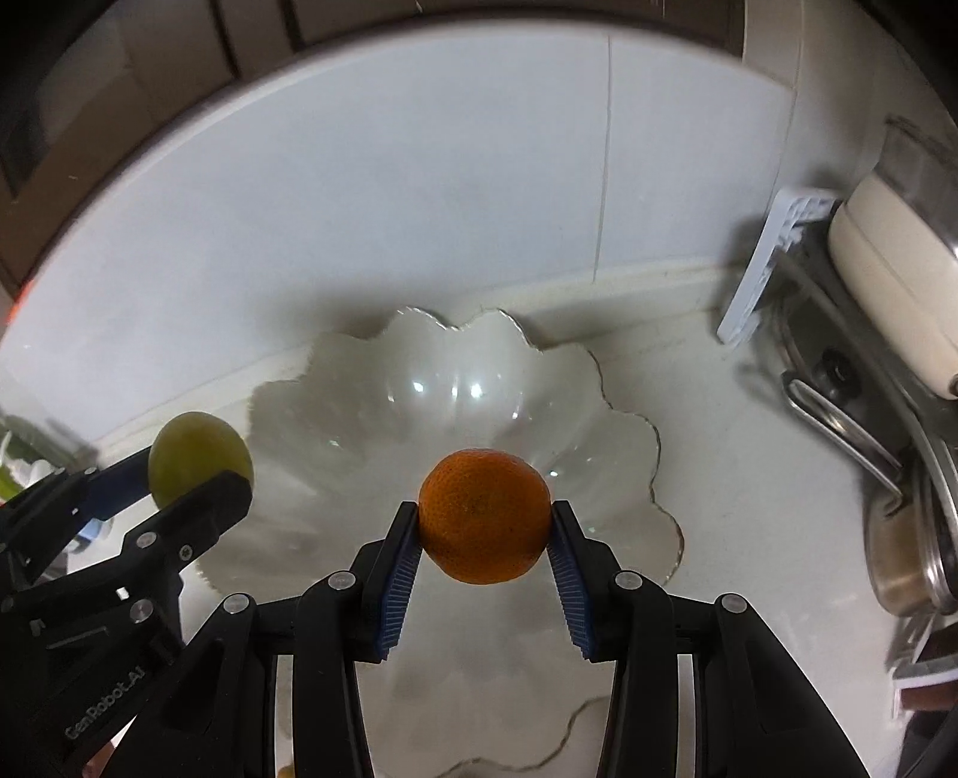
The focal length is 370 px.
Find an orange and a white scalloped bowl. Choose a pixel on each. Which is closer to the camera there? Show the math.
Orange: at (484, 503), depth ≈ 10.2 cm
White scalloped bowl: at (484, 676), depth ≈ 17.9 cm
Compare the depths: 10.2 < 17.9
Closer to the camera: orange
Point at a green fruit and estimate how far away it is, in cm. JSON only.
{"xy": [194, 447], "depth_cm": 10.7}
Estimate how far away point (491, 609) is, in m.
0.20
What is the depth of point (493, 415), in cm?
25.4
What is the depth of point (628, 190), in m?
0.21
